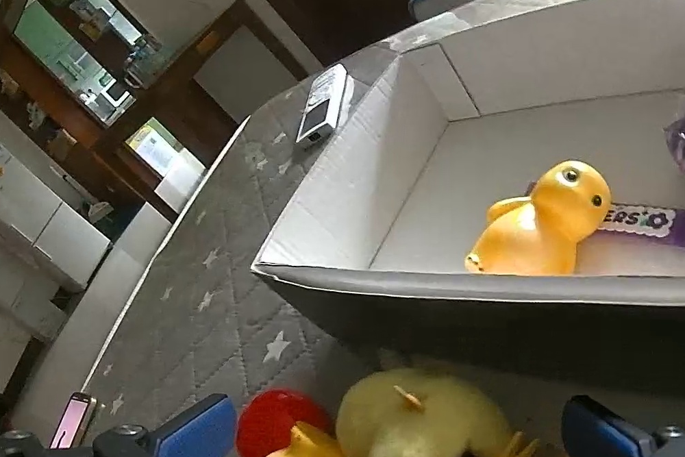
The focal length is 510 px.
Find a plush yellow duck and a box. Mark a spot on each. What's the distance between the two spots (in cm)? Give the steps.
Plush yellow duck: at (533, 236), depth ~ 20.5 cm
Box: at (475, 112), depth ~ 34.5 cm
Offset across the image ~ 9.9 cm
Depth offset = 34.5 - 20.5 = 14.0 cm
Total distance = sqrt(offset across the image**2 + depth offset**2) = sqrt(9.9**2 + 14.0**2) = 17.1 cm
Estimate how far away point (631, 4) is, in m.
0.22
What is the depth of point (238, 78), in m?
2.62
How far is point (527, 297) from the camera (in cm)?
14.5
